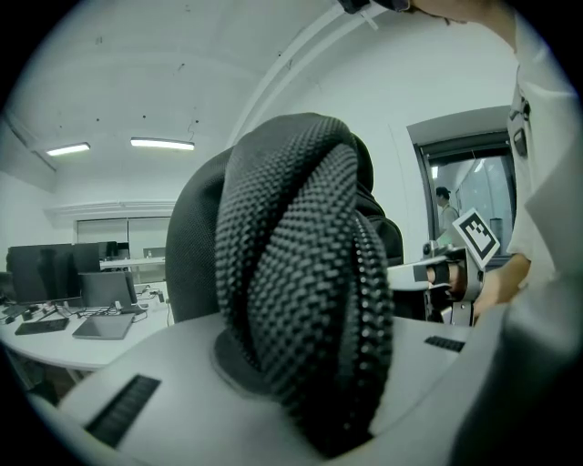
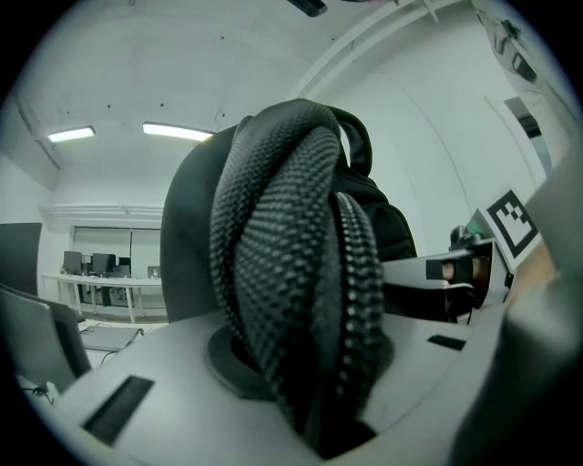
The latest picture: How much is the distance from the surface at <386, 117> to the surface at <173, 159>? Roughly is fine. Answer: About 332 cm
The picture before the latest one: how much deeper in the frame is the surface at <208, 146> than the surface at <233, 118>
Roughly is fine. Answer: About 48 cm
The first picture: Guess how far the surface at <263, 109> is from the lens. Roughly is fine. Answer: About 132 cm
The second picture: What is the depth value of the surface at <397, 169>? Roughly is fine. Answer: About 81 cm
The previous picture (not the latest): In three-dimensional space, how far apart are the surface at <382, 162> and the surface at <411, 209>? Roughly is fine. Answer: About 33 cm
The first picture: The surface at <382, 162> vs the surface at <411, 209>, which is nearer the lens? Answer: The surface at <411, 209>
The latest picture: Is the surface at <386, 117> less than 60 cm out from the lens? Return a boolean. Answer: False
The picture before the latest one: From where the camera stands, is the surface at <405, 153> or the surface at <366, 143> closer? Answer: The surface at <405, 153>
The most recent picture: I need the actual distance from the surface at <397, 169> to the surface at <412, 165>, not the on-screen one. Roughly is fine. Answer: About 12 cm
